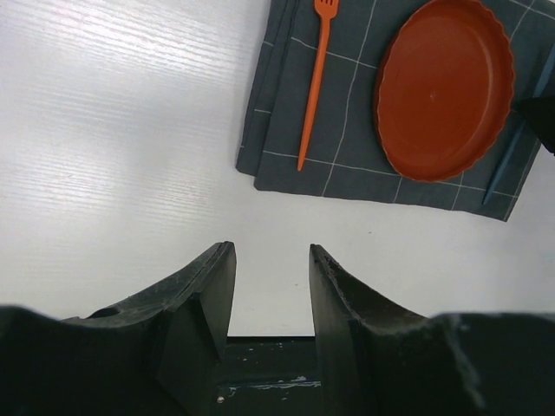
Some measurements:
### How far does the camera sit from pixel [412, 141] (m)? A rough figure will do.
0.36

### Looking at this photo, what's the depth of pixel [297, 321] (m)? A rough figure will do.
0.40

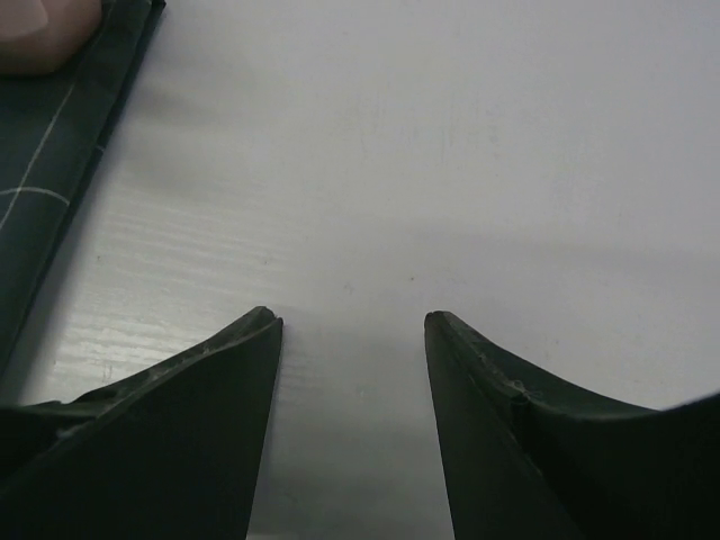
### How far does the camera sit from pixel [468, 419] (m)? A rough figure will do.
0.10

### Looking at this photo, what's the depth of pixel [98, 275] (m)? A rough figure will do.
0.15

